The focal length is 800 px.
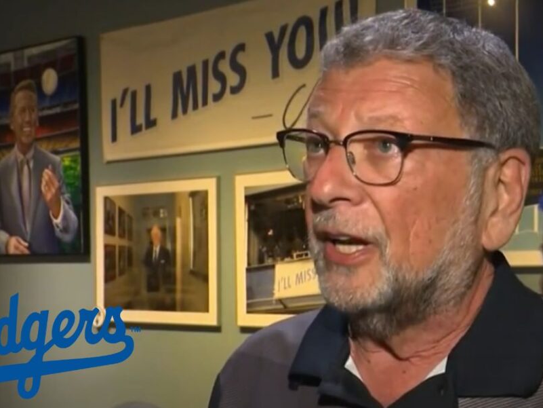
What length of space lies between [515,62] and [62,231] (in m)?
1.74

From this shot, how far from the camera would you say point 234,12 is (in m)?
2.05

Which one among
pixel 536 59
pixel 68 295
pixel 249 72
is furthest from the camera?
pixel 68 295

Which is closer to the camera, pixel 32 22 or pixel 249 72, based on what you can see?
pixel 249 72

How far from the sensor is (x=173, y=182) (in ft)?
7.03

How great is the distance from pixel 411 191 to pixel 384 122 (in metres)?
0.08

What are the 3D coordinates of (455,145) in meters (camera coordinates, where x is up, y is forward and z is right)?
(0.06, 0.85, 0.19)

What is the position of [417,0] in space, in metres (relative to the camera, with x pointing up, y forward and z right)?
(0.45, 1.78, 0.32)

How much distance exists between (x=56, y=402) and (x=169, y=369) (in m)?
0.47

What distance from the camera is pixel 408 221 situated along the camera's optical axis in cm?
85

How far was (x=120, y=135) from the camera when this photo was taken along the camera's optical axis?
2263mm

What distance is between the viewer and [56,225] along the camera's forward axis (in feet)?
7.80

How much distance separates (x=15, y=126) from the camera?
8.24 ft

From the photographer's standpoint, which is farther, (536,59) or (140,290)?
(140,290)

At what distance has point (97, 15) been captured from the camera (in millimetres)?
2332

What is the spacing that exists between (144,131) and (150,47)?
0.23 meters

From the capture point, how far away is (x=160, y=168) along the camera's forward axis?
219 centimetres

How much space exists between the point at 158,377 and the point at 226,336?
28 cm

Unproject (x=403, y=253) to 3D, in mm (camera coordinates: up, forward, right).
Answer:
(-53, 859, 141)

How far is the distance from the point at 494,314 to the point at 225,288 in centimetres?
122

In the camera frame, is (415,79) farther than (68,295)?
No

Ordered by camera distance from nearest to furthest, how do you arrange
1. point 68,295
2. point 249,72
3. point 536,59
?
point 536,59, point 249,72, point 68,295

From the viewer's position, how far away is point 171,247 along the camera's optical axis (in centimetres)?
215
